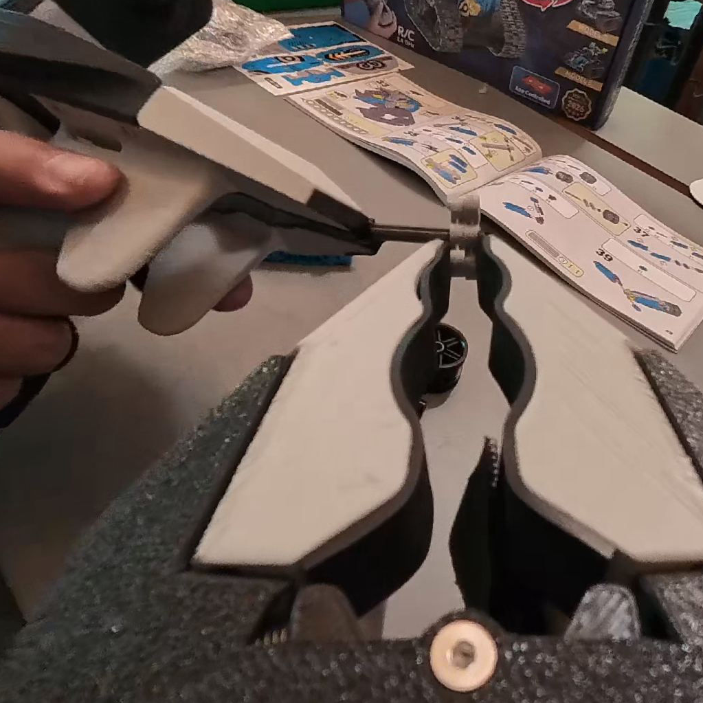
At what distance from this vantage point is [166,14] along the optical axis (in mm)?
239

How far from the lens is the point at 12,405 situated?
8.58 inches

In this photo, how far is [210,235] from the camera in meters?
0.190

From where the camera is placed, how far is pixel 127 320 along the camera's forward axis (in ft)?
0.969

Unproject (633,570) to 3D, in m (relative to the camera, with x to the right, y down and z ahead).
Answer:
(0.032, 0.024, 0.060)

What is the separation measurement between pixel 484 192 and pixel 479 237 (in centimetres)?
26.2

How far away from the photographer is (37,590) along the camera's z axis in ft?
0.703

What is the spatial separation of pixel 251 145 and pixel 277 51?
447 mm

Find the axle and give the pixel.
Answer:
(410,232)

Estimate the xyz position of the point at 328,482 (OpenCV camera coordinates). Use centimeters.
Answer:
(-0.2, 1.6, 7.7)

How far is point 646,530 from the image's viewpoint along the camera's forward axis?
63 mm

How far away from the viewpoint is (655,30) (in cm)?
162.5

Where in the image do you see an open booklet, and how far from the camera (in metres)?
[524,200], 0.371 metres

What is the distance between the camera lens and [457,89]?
0.521m
